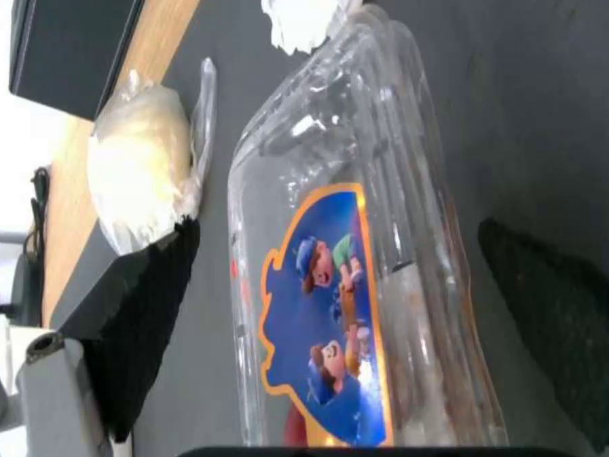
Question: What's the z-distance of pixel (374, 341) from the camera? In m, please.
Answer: 0.105 m

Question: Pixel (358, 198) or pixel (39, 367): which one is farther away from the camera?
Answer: Pixel (358, 198)

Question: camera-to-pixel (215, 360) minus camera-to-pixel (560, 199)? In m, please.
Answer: 0.112 m

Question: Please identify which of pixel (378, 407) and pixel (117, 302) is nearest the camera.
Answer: Pixel (117, 302)

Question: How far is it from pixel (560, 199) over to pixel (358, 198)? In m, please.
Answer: 0.065 m

